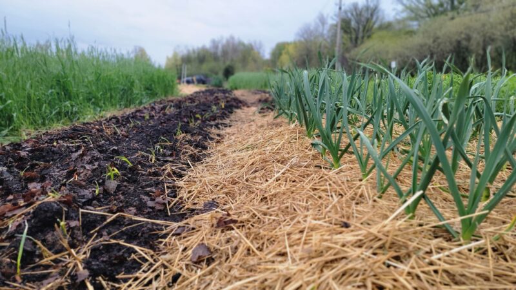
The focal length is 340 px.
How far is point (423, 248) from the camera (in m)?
0.410
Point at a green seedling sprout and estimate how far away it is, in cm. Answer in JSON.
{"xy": [21, 250], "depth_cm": 42.6}
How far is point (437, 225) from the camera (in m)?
0.420
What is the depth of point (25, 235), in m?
0.431
